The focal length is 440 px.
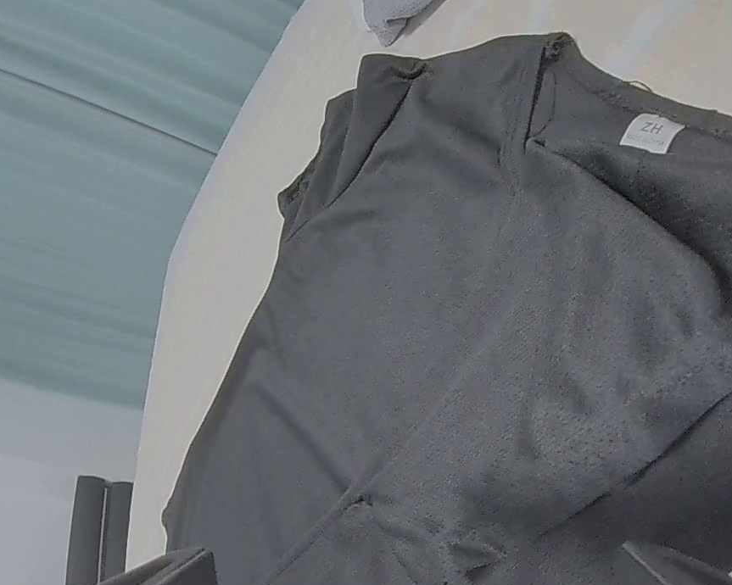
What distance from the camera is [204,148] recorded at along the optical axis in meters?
1.584

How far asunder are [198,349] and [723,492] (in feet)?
2.026

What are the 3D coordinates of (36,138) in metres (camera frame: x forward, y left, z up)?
(1.409, 1.235, 0.594)

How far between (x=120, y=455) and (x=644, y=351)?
2.718 meters

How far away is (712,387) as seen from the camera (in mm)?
86

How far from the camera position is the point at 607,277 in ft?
0.383

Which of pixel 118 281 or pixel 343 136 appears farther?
pixel 118 281

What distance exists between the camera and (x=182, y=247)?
123.7 centimetres

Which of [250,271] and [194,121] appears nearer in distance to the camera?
[250,271]

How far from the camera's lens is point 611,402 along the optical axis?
0.106 m

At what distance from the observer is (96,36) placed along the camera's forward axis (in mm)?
1253

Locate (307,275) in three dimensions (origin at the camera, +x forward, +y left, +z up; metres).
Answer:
(0.327, 0.043, 0.013)

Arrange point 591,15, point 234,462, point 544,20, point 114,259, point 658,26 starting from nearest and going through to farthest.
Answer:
point 658,26, point 591,15, point 544,20, point 234,462, point 114,259

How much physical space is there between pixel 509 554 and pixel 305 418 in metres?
0.172

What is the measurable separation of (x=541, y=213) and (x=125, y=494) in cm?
249.9

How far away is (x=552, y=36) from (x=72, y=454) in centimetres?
267.3

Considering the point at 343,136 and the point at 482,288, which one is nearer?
the point at 482,288

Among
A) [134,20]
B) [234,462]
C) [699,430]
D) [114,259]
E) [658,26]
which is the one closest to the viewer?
[699,430]

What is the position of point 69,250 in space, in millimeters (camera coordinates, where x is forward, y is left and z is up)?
(1724, 1286, 203)

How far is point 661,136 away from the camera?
0.128 m

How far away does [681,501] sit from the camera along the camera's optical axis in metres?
0.083

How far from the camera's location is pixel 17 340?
1937 mm

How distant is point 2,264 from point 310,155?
1.992m
